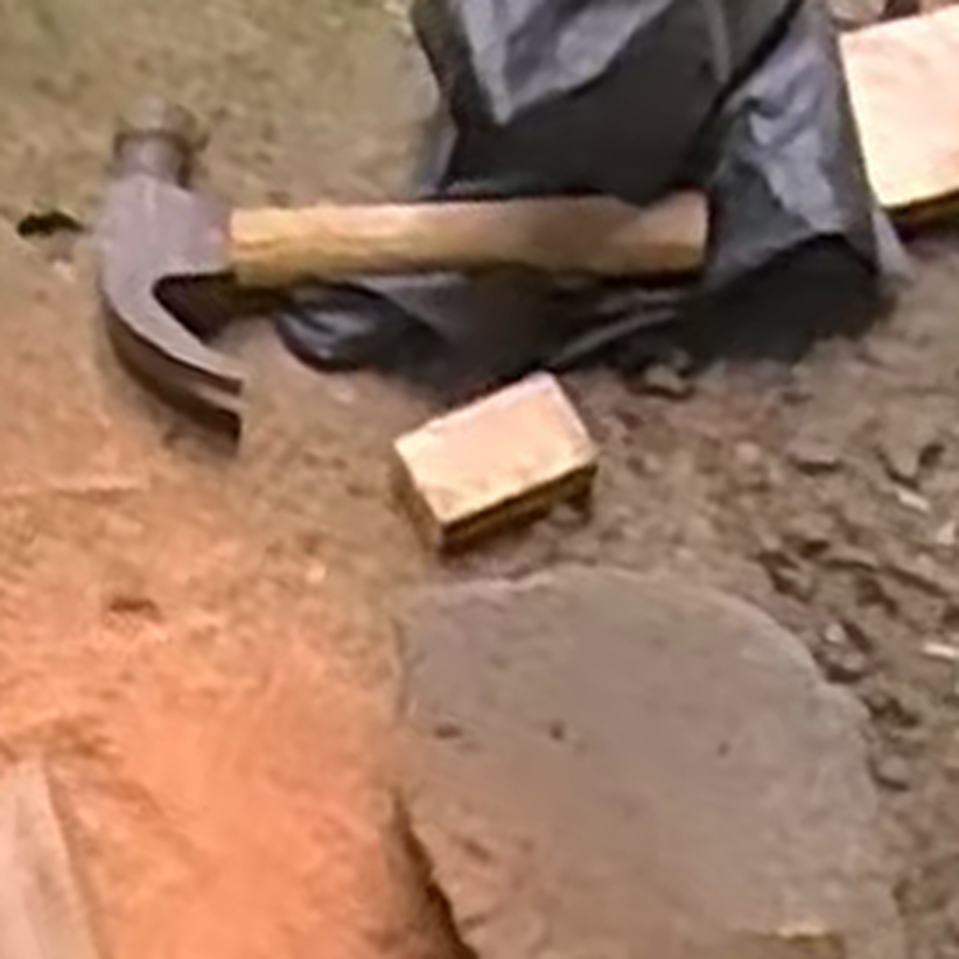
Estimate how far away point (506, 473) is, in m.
0.855
